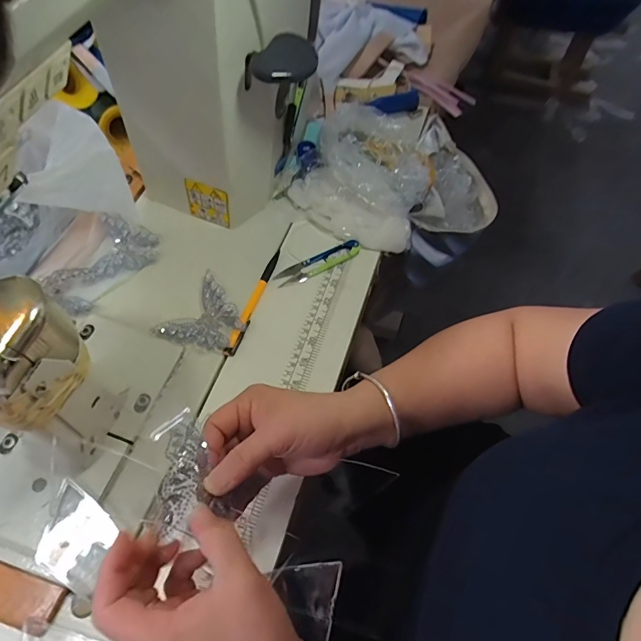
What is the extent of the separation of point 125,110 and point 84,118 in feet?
0.174

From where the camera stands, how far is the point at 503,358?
0.367 metres

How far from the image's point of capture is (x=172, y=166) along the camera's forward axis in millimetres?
448

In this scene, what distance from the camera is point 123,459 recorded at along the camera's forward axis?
0.376m

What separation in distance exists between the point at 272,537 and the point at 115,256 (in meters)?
0.323

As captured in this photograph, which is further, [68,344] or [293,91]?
[293,91]

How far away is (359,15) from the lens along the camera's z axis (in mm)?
660

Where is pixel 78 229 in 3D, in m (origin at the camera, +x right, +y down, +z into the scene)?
(-0.267, -0.100, 0.475)

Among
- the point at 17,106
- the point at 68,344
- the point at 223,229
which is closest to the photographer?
the point at 17,106

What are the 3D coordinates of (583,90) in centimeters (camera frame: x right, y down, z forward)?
(128.6, -112.3, 210.7)

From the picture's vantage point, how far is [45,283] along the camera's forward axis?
42.4 cm

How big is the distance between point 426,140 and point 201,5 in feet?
1.213

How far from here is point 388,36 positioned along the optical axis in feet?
2.279

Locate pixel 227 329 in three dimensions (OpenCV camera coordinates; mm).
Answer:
(-95, 10, 443)

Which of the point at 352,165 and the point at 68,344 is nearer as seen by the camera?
the point at 68,344

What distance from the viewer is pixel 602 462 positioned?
9.45 inches

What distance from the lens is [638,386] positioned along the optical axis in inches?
10.01

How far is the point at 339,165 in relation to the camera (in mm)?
457

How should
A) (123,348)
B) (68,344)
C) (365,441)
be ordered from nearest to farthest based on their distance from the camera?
(68,344), (365,441), (123,348)

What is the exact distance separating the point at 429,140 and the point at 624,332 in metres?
0.398

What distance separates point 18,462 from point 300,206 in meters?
0.380

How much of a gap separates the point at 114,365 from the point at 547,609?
0.380 m
